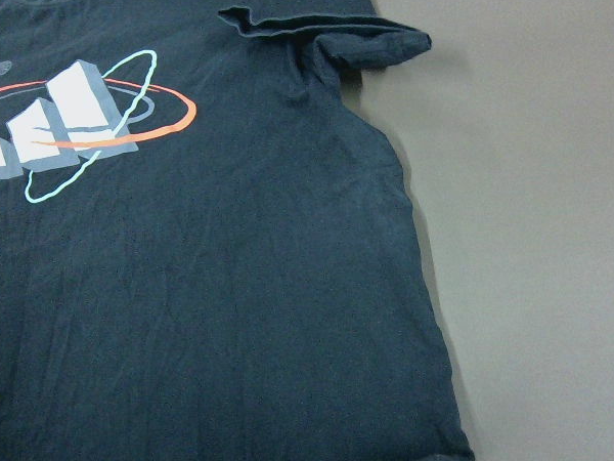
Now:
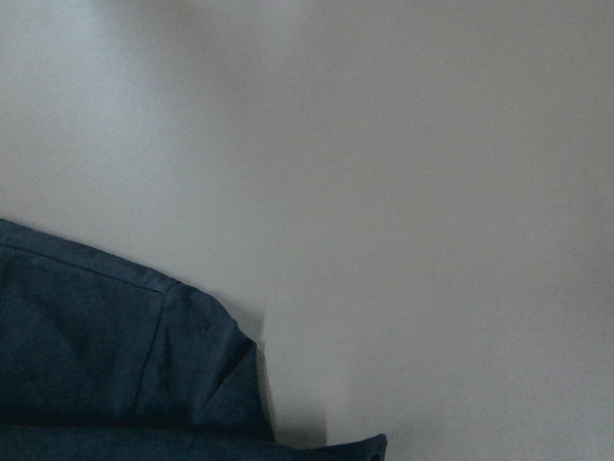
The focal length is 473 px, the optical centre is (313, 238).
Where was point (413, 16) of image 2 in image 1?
out of view
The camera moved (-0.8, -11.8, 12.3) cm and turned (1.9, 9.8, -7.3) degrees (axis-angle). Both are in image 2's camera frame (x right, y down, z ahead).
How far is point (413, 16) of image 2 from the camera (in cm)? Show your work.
Match in image 1: out of view, so can't triangulate
Depth by eye ≈ 32.5 cm
